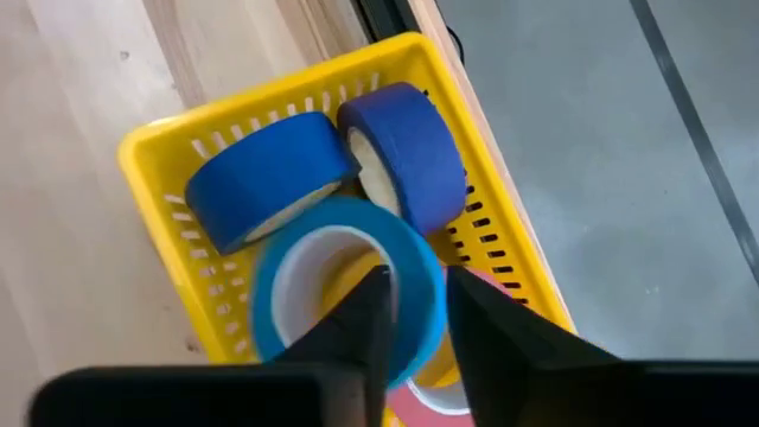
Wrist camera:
Which vertical edge of the frame is not the closest one to the yellow basket at (164, 152), right or left?
(1) left (2) right
2
Which of the gripper's sides, left or right, faces the blue tape roll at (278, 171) from the wrist camera's view?
(1) right (2) left
2
